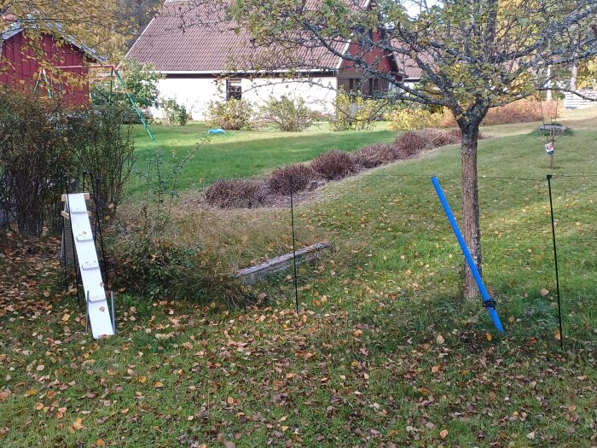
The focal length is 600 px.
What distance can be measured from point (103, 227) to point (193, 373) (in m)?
3.48

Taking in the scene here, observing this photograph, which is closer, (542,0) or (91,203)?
(542,0)

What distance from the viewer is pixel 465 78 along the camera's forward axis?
14.6 ft

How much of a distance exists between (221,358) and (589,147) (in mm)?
11102

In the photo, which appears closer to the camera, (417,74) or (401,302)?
(401,302)

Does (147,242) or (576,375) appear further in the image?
(147,242)

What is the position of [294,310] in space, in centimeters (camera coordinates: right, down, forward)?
(-4, 89, 618)

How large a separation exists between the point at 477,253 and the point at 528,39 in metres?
1.94

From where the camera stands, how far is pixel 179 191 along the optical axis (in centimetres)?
1109

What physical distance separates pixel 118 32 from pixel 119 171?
2127mm

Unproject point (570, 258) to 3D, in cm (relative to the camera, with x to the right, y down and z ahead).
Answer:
(306, 39, 671)

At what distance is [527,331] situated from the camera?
5.14 metres

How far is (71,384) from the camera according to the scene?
15.1ft

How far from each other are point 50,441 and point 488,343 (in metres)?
3.45

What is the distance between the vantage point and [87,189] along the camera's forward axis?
26.7ft

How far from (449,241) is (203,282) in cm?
336

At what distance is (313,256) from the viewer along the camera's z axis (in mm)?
7449

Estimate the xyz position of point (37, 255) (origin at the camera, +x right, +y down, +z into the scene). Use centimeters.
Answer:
(-328, 40, 750)

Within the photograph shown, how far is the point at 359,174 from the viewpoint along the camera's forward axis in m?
12.4

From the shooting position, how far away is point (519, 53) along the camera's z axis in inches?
192

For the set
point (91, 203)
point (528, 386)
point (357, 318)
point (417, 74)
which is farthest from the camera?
point (417, 74)

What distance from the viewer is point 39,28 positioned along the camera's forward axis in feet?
25.5

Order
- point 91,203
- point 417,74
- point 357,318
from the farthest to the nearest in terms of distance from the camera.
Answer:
point 417,74, point 91,203, point 357,318
